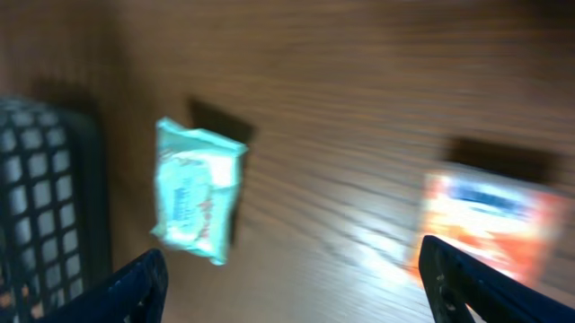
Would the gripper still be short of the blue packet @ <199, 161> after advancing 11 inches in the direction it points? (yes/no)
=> No.
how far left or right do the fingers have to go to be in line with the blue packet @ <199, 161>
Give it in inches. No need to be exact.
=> Left: 3 inches.
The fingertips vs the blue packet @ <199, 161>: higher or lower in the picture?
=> Lower.
